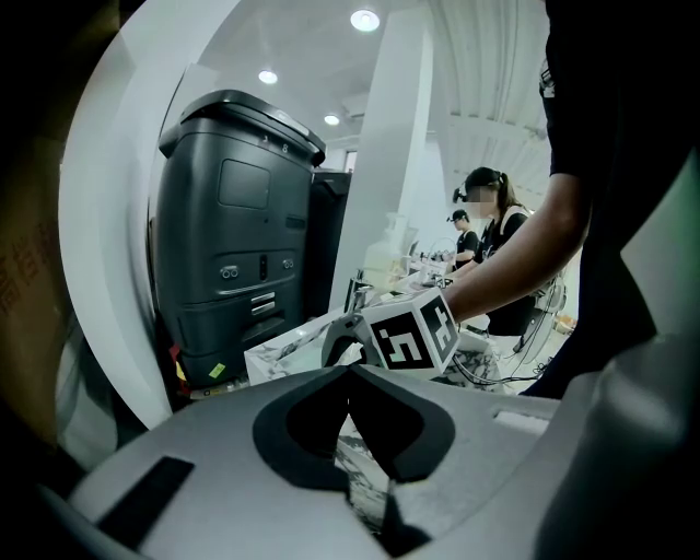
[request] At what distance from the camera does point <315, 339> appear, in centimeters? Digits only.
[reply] 33.8
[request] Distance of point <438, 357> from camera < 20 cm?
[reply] yes
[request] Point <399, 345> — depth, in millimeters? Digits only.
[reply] 142
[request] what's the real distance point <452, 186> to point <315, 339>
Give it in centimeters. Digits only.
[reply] 488.8
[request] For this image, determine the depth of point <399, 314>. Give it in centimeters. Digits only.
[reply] 13.7
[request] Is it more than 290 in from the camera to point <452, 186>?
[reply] no
